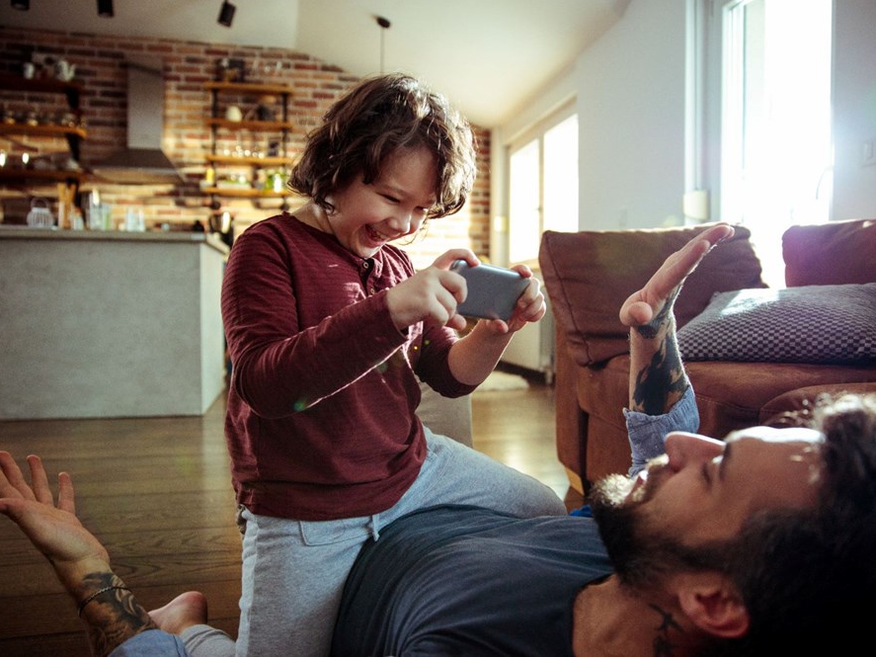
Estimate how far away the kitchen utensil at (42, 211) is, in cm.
464.8
